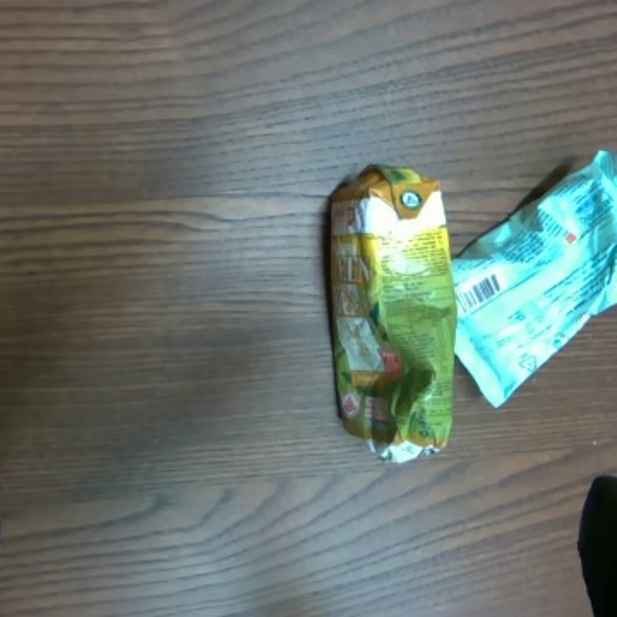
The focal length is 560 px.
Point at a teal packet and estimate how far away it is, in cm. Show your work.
Pixel: (569, 259)
Edge pixels: (508, 217), (584, 323)
Size in pixels = sqrt((584 - 508)**2 + (323 - 217)**2) = 130 px
Real size ~ 7.1 cm
Distance = focal length * real size / size in pixels = 560 * 7.1 / 130 = 30.6 cm
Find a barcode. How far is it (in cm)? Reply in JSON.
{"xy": [485, 290], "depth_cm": 29.4}
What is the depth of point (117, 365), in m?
0.30
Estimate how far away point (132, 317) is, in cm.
29.5
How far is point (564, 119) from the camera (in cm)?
31.1
